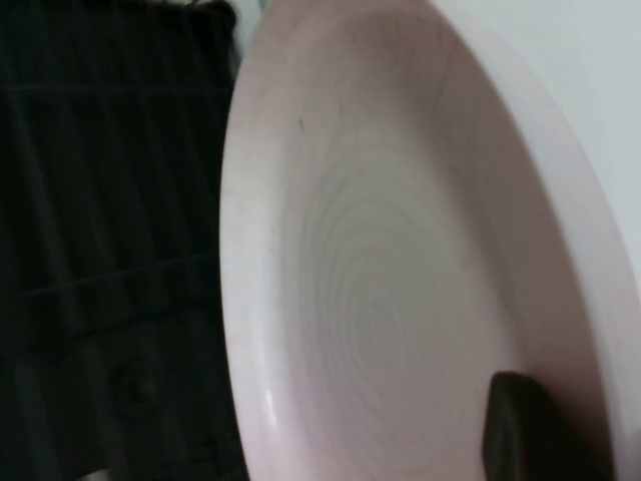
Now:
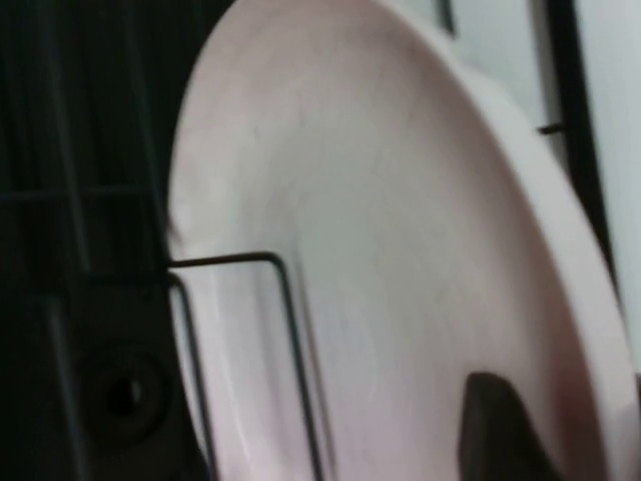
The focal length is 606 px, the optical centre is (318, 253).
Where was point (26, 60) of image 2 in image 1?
[68, 205]
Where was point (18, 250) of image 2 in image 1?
[72, 314]
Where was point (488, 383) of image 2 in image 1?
on the gripper
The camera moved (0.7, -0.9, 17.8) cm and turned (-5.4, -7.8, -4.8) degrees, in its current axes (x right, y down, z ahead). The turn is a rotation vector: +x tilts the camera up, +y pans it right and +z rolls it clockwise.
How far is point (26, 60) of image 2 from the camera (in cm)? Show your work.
Same point in image 1: (68, 205)
Lens distortion: small
Corrected for the turn = (68, 205) rotated by (5.4, 7.8, 4.8) degrees = (164, 134)
Disparity in x = 164 - 26 = 138 px
Pixels from centre = 164 - 318 = -154 px
Depth = (focal length * move right - pixels from centre * move ahead) / disparity = (606 * 0.7 - (-154) * 17.8) / 138 = (424.2 - (-2741.2)) / 138 = 3165.4 / 138 = 22.9 cm
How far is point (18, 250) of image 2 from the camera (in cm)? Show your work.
Same point in image 1: (72, 314)
Lens distortion: small
Corrected for the turn = (72, 314) rotated by (5.4, 7.8, 4.8) degrees = (163, 239)
Disparity in x = 163 - 18 = 145 px
Pixels from centre = 163 - 318 = -155 px
Depth = (focal length * move right - pixels from centre * move ahead) / disparity = (606 * 0.7 - (-155) * 17.8) / 145 = (424.2 - (-2759)) / 145 = 3183.2 / 145 = 22.0 cm
